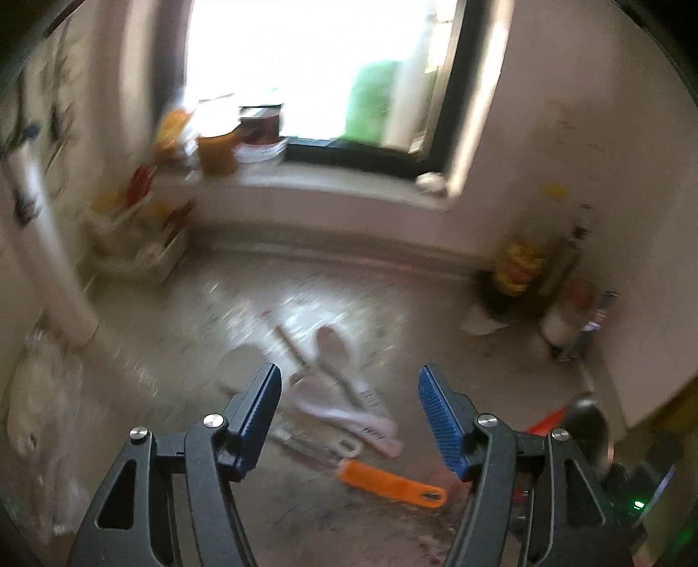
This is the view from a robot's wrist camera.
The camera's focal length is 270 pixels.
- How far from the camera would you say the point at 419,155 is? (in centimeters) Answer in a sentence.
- Along the camera's viewing axis, the point at 419,155 is 44.6 cm out.
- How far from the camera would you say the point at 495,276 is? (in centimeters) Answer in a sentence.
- Along the camera's viewing axis, the point at 495,276 is 43.7 cm out.
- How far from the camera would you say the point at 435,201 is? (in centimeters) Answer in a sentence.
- Along the camera's viewing axis, the point at 435,201 is 42.6 cm out.
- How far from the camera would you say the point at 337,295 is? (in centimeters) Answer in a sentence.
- Along the camera's viewing axis, the point at 337,295 is 41.1 cm out.
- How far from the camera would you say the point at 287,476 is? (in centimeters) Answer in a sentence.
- Along the camera's viewing axis, the point at 287,476 is 22.4 cm out.
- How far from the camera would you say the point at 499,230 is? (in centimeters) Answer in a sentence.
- Along the camera's viewing axis, the point at 499,230 is 41.8 cm out.
